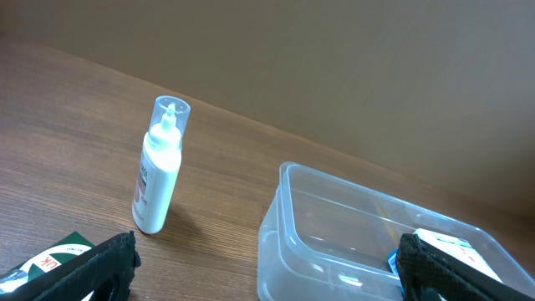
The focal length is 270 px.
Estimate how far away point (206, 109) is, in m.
0.571
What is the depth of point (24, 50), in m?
0.478
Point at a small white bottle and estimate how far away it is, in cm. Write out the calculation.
Position in the image: (160, 161)
Endpoints: (140, 161), (179, 168)
Span in pixels = sqrt((179 - 140)^2 + (168 - 161)^2) = 40 px
Actual span: about 3.4 cm
Distance from the camera = focal length * actual span / span in pixels = 270 * 3.4 / 40 = 22.9 cm
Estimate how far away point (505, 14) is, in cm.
51.5
